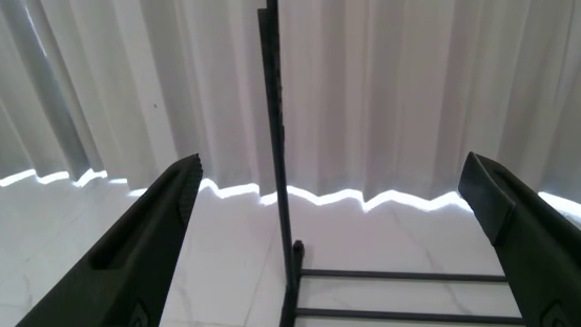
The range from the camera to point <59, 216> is 1.325 metres.
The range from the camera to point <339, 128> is 1.266 metres.
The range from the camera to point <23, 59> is 1.335 metres.
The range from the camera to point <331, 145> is 1.302 metres.
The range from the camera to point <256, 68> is 1.185 metres.
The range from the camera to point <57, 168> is 1.578 metres.
